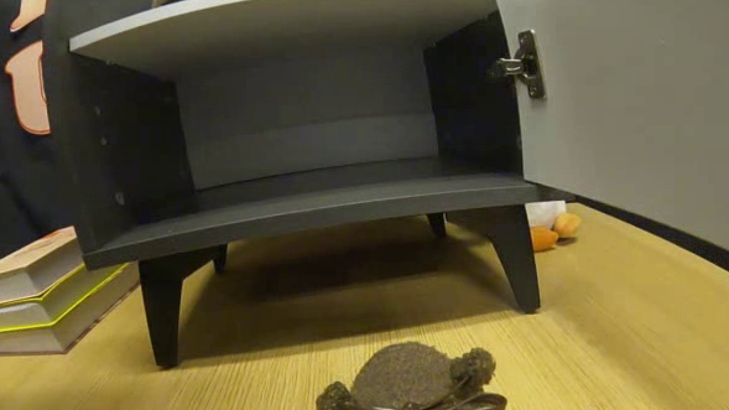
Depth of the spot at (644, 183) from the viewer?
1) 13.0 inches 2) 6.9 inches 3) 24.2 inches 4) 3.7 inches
2) 6.9 inches
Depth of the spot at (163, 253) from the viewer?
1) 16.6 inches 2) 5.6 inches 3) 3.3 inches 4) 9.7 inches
4) 9.7 inches
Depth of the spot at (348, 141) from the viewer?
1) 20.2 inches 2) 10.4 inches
1) 20.2 inches
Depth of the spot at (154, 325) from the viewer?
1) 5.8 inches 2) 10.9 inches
2) 10.9 inches
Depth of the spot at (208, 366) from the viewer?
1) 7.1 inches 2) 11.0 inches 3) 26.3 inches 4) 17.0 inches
2) 11.0 inches
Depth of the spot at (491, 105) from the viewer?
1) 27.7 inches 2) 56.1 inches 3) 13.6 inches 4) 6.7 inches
3) 13.6 inches
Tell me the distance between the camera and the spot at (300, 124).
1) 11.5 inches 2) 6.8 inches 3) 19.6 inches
3) 19.6 inches
